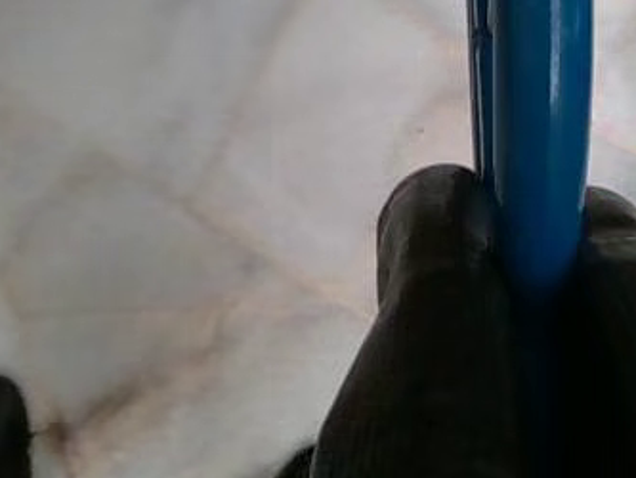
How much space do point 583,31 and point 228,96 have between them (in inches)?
24.97

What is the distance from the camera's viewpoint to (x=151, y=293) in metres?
0.668

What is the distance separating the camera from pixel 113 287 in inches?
26.42

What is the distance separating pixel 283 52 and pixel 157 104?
11.9 centimetres

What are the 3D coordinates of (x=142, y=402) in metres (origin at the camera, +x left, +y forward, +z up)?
(0.142, 0.660, -0.133)

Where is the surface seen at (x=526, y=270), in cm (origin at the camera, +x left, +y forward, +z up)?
(-2.0, 7.1, -0.3)

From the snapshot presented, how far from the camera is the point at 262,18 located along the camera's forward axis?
0.690 meters

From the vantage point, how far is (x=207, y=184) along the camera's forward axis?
2.217 ft

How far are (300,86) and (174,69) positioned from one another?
0.113 metres

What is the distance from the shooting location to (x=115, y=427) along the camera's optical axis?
0.661m

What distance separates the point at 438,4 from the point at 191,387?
39.5cm

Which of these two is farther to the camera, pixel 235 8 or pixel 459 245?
pixel 235 8

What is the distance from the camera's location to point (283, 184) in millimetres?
671

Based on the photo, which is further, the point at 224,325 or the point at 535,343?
the point at 224,325

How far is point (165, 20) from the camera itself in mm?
698

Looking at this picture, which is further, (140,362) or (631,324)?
(140,362)

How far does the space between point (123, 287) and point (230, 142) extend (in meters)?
0.152

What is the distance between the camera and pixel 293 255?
26.10 inches

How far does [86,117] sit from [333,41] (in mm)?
226

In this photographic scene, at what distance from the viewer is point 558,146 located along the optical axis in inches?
2.69

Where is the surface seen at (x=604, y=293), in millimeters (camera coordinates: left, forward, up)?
(-25, 65, -5)
